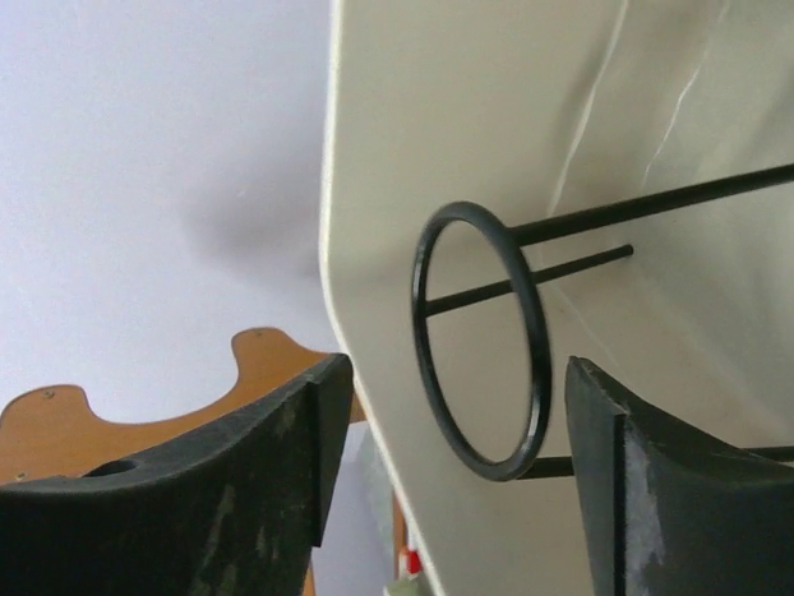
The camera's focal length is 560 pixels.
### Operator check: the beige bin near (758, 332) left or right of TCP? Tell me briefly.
Right, no doubt.

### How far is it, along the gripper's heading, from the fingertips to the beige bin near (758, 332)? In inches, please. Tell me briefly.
Approximately 2.1 inches.

